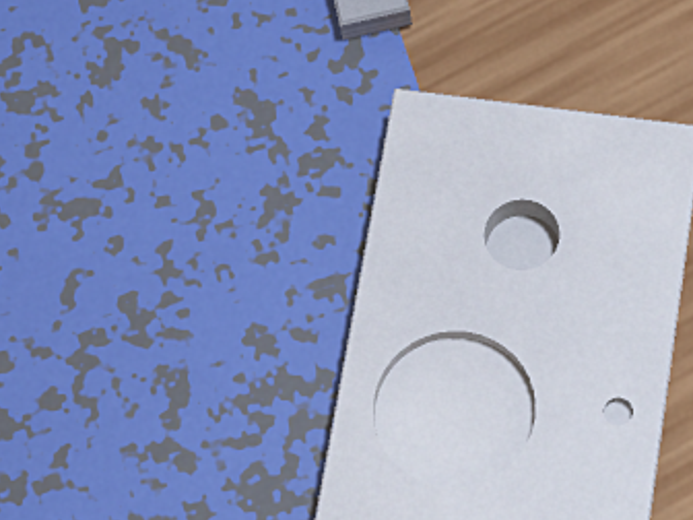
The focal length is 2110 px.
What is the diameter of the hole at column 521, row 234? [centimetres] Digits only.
1.7
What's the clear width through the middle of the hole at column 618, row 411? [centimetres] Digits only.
0.7
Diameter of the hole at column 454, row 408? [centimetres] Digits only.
3.6
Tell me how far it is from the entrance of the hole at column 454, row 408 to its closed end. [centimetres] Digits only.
0.5
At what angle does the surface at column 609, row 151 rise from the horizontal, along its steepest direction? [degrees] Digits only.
0
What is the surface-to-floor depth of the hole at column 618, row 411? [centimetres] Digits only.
0.3
